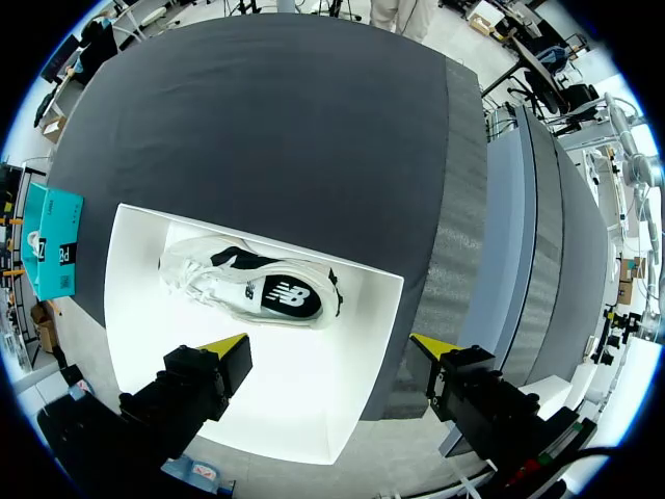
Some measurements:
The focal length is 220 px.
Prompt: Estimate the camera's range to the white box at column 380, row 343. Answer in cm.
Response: around 23 centimetres

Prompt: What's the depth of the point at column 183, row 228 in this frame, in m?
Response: around 0.33 metres

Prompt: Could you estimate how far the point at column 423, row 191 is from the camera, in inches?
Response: around 15 inches

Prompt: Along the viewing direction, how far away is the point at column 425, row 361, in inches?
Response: around 4 inches

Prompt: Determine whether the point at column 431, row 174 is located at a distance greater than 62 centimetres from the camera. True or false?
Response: false

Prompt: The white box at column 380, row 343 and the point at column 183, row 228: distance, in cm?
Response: around 36 centimetres

